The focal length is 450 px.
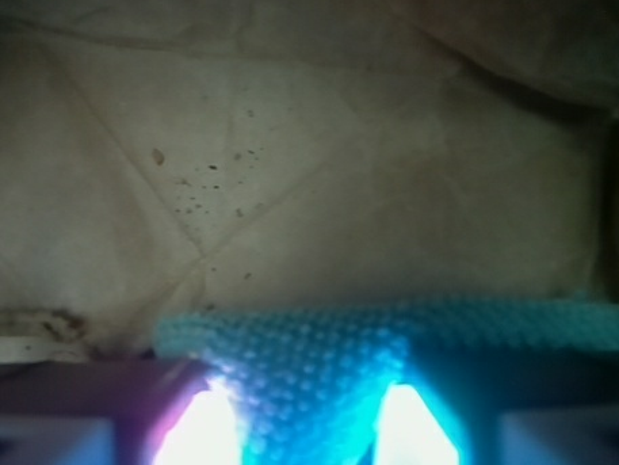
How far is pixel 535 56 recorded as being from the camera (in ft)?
0.25

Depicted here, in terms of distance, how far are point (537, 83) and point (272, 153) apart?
0.05 meters

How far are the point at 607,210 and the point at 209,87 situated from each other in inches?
2.87

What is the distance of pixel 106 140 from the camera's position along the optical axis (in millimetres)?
76

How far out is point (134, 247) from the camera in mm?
79

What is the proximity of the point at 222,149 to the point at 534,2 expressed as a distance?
5.9 centimetres

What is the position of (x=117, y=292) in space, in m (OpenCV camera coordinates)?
(-0.035, 0.011, 0.080)

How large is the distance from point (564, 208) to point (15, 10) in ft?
0.33

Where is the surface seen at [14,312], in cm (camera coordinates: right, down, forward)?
(-5.5, 1.5, 7.9)

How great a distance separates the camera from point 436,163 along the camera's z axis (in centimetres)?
8.0

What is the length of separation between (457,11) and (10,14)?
7.8 centimetres

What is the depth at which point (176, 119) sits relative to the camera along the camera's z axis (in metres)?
0.08

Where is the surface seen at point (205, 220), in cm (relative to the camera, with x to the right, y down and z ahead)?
(-1.9, -0.2, 7.9)

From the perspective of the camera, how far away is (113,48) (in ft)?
0.24

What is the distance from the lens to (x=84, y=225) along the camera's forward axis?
0.257ft

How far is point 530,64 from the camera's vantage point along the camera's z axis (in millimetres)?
78

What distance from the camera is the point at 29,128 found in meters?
0.08

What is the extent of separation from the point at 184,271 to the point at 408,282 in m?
0.04
